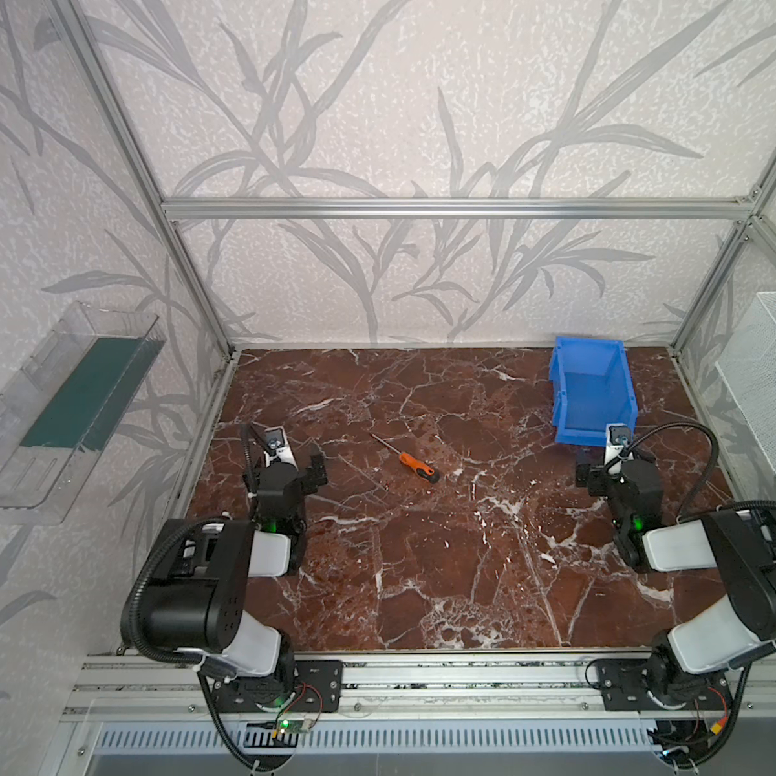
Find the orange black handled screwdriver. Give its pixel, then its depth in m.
(420, 468), 0.979 m
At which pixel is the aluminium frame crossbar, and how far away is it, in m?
(736, 209), 0.960 m
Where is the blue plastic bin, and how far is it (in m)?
(591, 386), 1.148 m
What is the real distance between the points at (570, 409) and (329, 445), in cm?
52.3
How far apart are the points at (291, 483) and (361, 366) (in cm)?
52.3
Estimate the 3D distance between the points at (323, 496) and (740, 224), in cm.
102.7
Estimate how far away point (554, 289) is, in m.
1.153
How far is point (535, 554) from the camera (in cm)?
89.4
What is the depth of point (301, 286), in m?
1.133
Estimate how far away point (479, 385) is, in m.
1.157
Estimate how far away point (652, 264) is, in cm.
110.2
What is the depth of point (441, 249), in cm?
106.8
